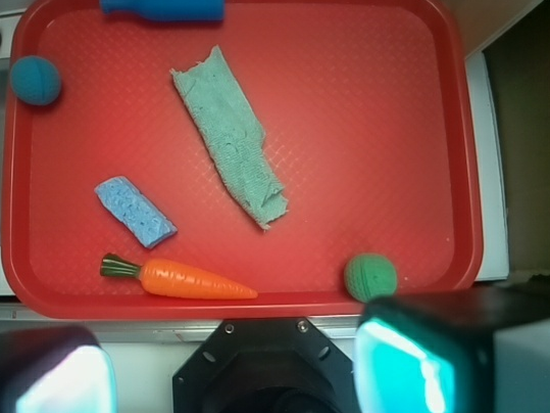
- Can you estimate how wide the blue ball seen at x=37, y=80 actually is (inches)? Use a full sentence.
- A grasp on the blue ball seen at x=37, y=80 requires a jaw opening of about 1.6 in.
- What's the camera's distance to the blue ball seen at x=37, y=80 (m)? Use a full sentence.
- The distance between the lens and the blue ball seen at x=37, y=80 is 0.272 m.
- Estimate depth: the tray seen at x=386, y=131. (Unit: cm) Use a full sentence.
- From where the picture was taken, the tray seen at x=386, y=131 is about 30.6 cm away.
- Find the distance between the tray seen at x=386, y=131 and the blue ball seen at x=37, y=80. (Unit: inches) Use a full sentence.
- distance from the tray seen at x=386, y=131 to the blue ball seen at x=37, y=80 is roughly 12.2 in
